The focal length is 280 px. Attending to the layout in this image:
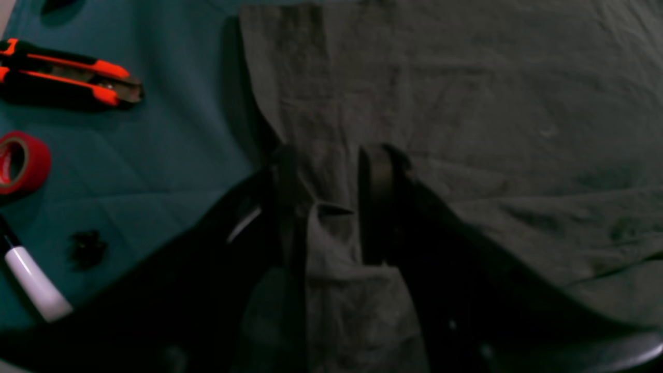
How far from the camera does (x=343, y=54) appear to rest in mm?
230

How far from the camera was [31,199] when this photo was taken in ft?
0.675

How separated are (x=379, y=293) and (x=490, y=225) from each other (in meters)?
0.095

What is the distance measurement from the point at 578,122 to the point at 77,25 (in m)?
0.420

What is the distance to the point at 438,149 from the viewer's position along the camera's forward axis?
0.214 metres

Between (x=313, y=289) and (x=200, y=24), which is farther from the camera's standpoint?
(x=200, y=24)

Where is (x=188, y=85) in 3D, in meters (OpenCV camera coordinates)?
(-0.119, -0.083, 0.224)

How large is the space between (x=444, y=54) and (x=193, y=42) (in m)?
0.208

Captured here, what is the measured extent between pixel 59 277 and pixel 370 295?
0.719 ft

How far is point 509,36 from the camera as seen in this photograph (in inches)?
9.24

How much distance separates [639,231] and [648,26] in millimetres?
183

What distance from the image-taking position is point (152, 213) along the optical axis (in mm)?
204

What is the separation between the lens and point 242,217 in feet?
0.249

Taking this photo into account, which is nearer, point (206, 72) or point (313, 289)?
point (313, 289)

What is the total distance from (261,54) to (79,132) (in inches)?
6.05

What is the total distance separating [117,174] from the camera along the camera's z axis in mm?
210

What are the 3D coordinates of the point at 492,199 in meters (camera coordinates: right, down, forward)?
(0.115, 0.008, 0.207)

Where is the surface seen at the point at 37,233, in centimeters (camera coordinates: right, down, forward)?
(-21.8, 3.2, 20.1)

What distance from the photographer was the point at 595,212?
0.677 ft

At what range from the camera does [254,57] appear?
22.9 cm
